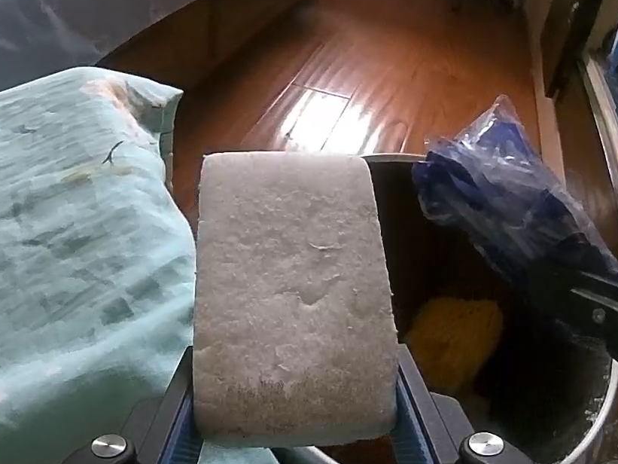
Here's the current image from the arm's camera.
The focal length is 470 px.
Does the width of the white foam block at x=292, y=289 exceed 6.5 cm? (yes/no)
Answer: no
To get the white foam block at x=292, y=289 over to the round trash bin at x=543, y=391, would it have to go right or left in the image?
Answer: right
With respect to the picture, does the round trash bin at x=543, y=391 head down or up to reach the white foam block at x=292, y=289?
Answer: up
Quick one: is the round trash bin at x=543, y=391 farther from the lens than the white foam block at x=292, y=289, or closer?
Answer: farther
